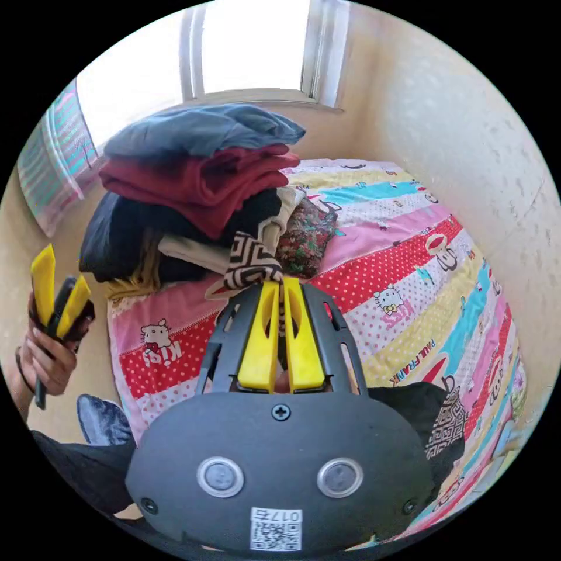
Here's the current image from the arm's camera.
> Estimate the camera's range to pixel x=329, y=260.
It's about 36.8 centimeters away.
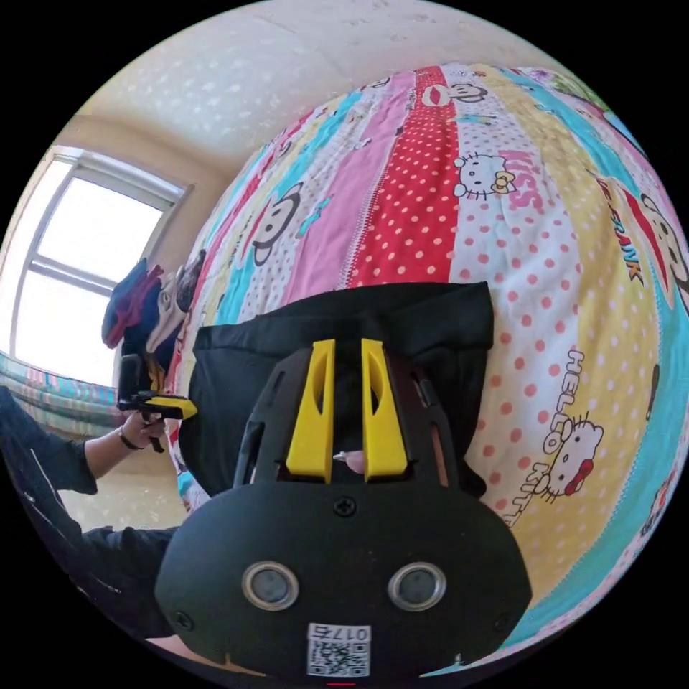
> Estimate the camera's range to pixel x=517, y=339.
It's about 9.7 centimeters away.
